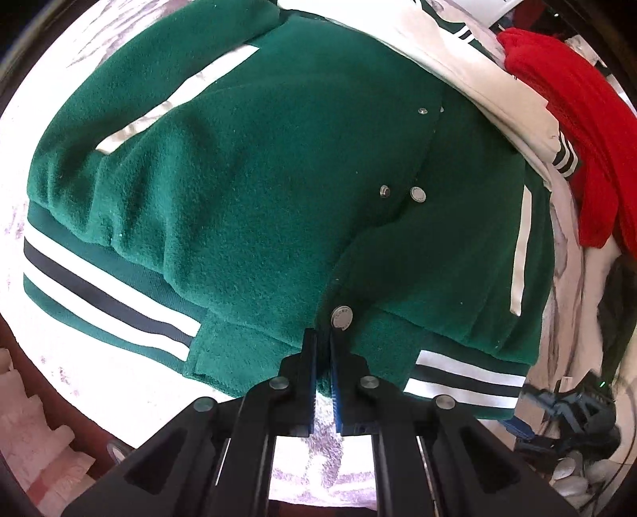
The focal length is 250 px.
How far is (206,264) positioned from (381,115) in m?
0.142

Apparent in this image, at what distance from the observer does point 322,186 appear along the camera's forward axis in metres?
0.125

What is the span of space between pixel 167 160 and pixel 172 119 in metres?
0.031

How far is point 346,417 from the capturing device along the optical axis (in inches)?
2.60

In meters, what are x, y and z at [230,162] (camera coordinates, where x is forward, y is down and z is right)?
(0.117, -0.058, -0.047)

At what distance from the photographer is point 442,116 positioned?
0.147 meters

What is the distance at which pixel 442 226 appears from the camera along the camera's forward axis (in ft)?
0.436

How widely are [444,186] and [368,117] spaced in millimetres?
67

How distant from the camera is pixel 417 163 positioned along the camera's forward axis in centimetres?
13.5

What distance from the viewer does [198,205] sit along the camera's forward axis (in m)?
0.113

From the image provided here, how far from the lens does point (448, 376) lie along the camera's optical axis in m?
0.145

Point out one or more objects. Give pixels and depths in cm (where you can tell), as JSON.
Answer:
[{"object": "reddish floor", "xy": [85, 425]}, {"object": "red garment", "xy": [577, 119]}, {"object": "white sleeve", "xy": [458, 72]}, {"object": "green varsity jacket", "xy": [259, 179], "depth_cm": 12.1}, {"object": "snap", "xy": [341, 317], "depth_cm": 11.7}]

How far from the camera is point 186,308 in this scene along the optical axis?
144 millimetres

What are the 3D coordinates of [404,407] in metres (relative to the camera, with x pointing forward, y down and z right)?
(0.064, 0.042, 0.026)

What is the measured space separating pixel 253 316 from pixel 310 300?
0.101 feet
